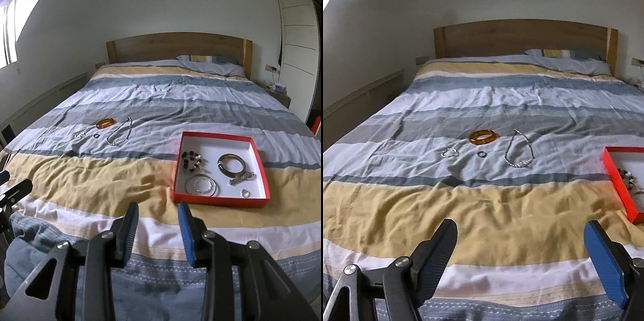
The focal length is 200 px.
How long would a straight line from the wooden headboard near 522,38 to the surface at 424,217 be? Around 183.6 centimetres.
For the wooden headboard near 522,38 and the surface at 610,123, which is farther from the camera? The wooden headboard near 522,38 is deeper.
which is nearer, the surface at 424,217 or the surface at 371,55 the surface at 424,217
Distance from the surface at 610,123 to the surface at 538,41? Roughly 142.9 centimetres.
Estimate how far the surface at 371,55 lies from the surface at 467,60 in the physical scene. 92.3 centimetres
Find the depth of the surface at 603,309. Somewhere near 15.7 centimetres.
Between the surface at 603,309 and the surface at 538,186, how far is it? Looks like 25.4 centimetres.
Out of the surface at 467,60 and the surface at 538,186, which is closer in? Pretty sure it's the surface at 538,186.
